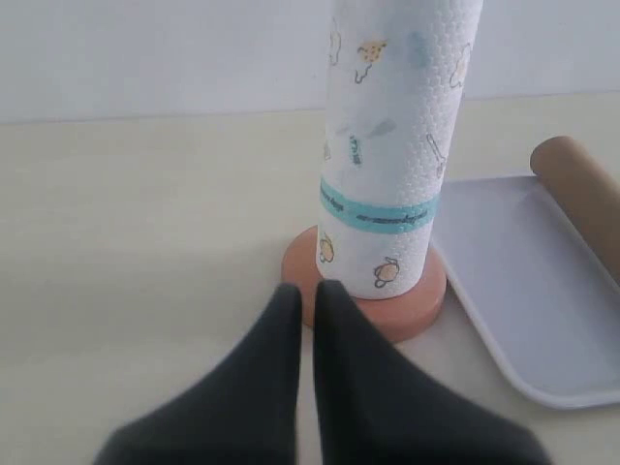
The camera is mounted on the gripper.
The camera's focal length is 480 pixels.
Q: What's the camera depth reading for the spot at (522, 37)?
Options: 48.2 centimetres | 34.4 centimetres | 67.6 centimetres | 24.6 centimetres
A: 67.6 centimetres
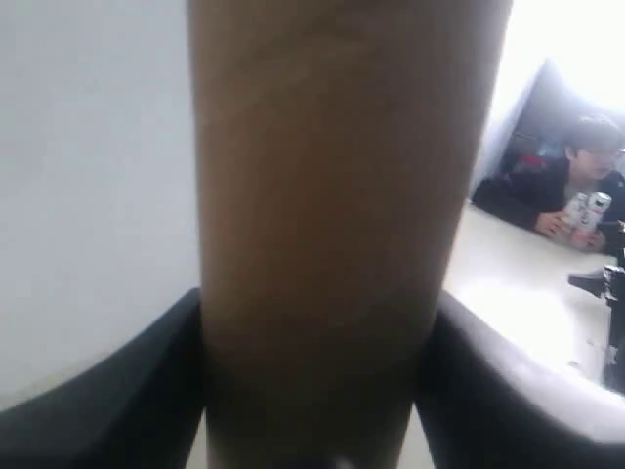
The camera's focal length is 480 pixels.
Q: What's the camera depth reading for the spot at (607, 95)?
Options: 190.3 centimetres | 387.0 centimetres
A: 190.3 centimetres
